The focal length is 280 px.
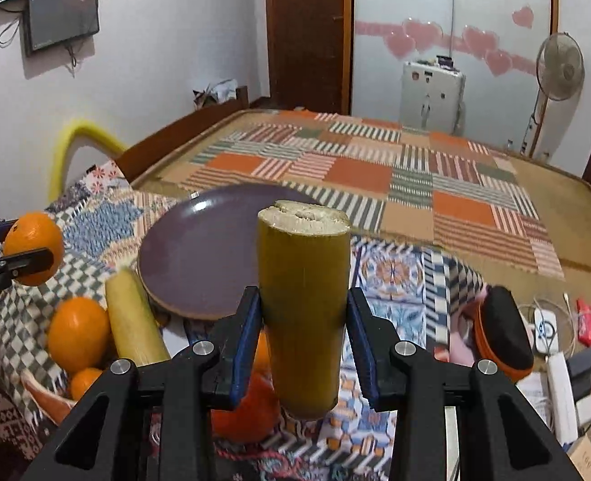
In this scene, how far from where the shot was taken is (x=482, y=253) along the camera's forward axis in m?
0.517

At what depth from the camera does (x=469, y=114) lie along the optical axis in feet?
5.134

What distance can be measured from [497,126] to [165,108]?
2307 mm

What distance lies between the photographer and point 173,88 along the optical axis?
1.539 metres

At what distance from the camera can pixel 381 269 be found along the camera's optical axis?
0.257 m

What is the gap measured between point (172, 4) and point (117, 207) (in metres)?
1.778

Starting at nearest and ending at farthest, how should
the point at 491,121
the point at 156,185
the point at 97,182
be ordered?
the point at 97,182
the point at 156,185
the point at 491,121

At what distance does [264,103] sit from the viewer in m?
2.676

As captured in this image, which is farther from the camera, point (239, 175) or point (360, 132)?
point (360, 132)

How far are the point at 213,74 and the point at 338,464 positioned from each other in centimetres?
237.6

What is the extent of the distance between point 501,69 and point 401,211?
66.37 inches

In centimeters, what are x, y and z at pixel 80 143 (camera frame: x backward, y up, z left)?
(-103.3, 46.7, 107.7)

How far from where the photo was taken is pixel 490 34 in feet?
3.710

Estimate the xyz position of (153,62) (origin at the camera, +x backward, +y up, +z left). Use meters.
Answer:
(-1.298, 1.071, 0.876)

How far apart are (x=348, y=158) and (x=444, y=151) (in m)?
0.416

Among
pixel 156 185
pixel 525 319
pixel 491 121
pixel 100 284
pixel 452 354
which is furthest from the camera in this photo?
pixel 491 121

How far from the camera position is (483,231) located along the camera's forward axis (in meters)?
0.570

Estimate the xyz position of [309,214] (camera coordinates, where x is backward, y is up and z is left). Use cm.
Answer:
(-10.3, 0.9, -0.5)

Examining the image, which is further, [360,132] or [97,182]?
[360,132]

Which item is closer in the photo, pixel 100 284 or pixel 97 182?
pixel 100 284

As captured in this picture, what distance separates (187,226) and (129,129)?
146.2cm

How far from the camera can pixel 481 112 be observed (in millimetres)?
1512

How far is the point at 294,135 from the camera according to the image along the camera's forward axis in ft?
3.334
